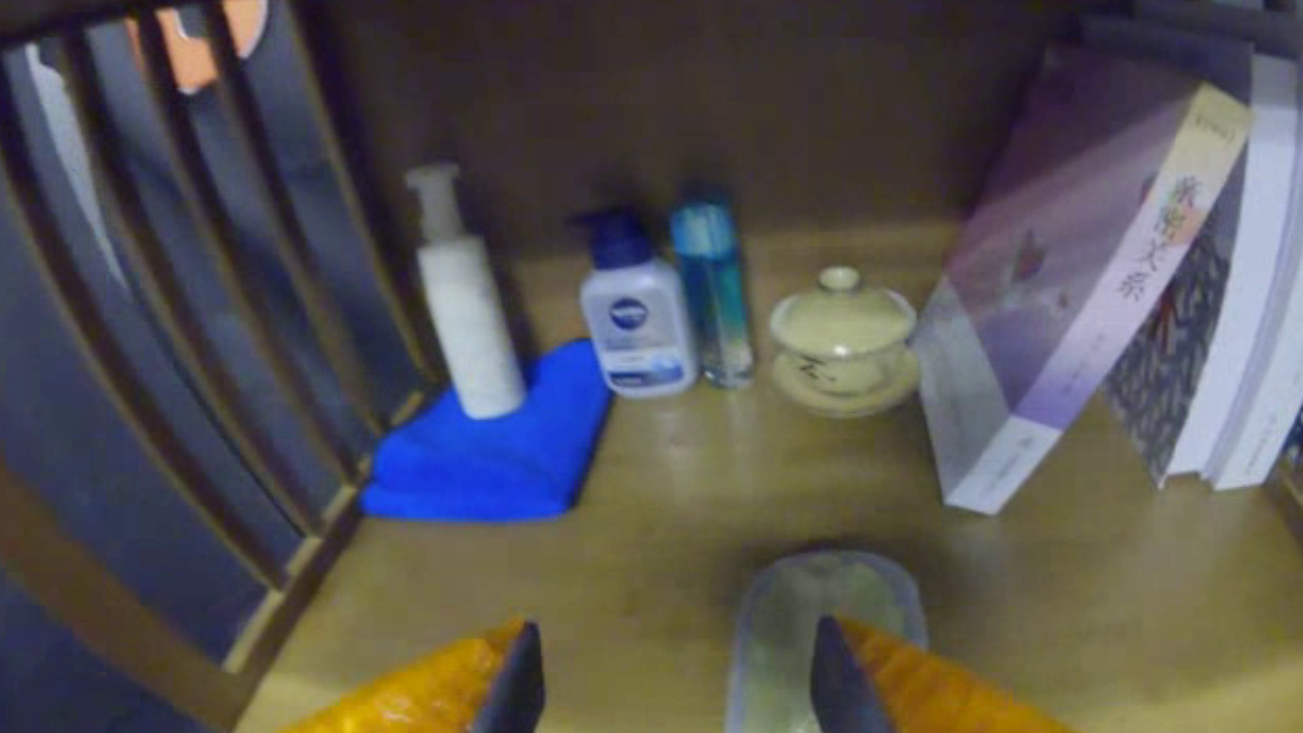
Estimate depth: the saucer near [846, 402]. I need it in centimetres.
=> 37.0 cm
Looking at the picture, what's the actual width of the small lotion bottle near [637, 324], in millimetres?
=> 61 mm
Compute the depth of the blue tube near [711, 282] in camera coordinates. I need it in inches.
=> 15.0 in
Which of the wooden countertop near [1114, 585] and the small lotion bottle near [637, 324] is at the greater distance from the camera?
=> the small lotion bottle
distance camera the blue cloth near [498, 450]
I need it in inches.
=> 14.5 in
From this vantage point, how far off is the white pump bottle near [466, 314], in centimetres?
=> 39.1 cm
